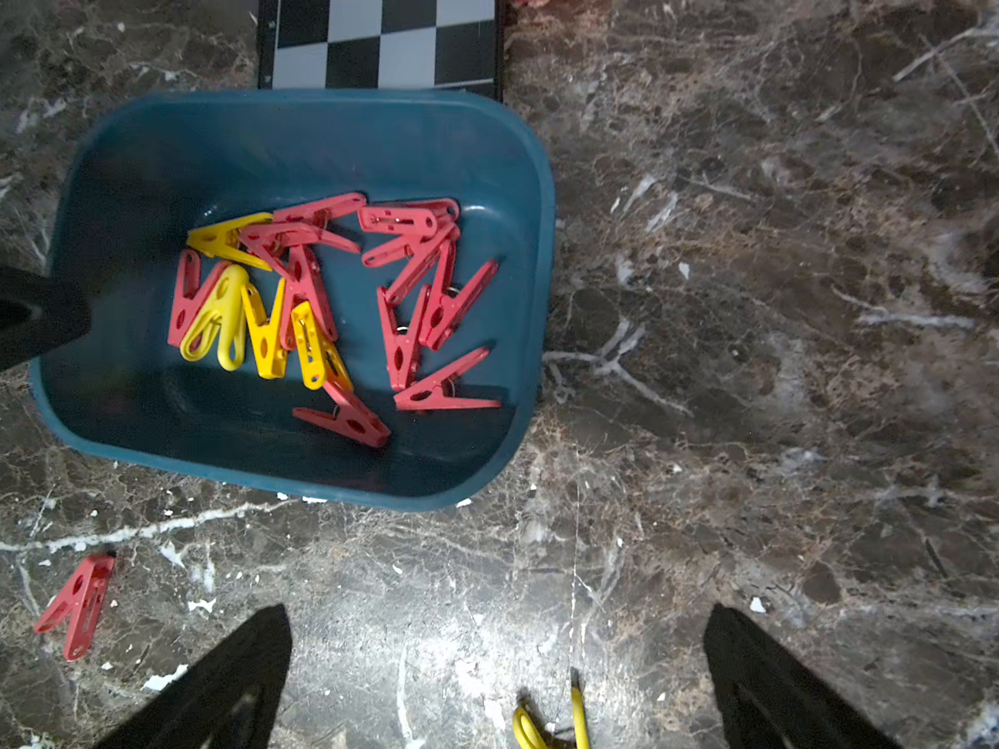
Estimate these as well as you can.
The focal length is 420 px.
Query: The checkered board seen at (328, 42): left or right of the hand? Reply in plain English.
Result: Measured against the claw, the checkered board seen at (328, 42) lies left.
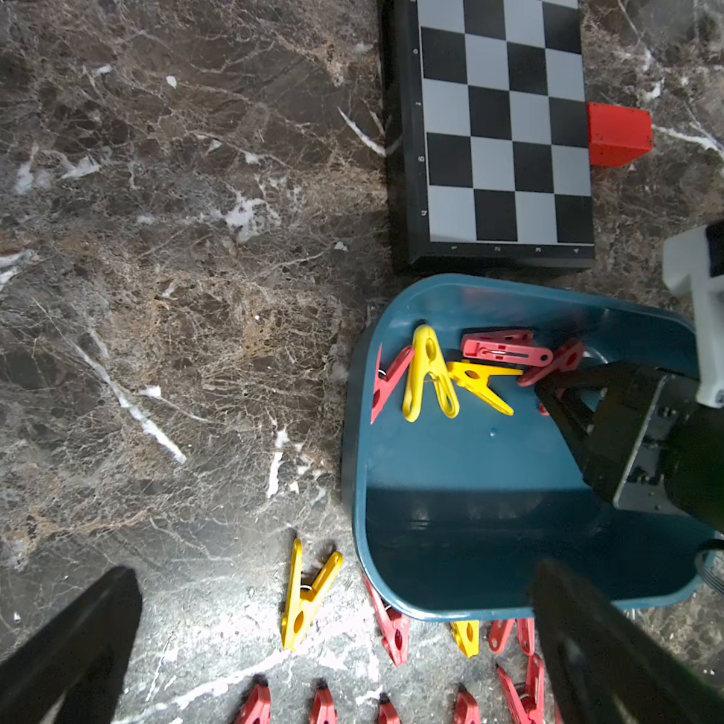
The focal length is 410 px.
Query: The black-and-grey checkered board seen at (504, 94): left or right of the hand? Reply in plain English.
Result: Measured against the claw, the black-and-grey checkered board seen at (504, 94) lies right.
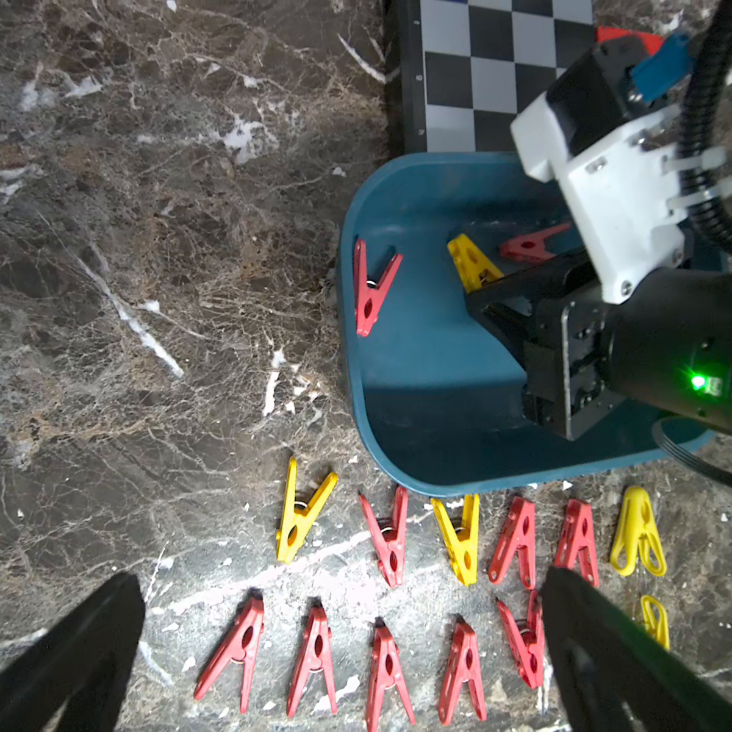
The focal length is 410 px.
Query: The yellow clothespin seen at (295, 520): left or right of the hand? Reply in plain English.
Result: Measured against the claw, the yellow clothespin seen at (295, 520) lies left.
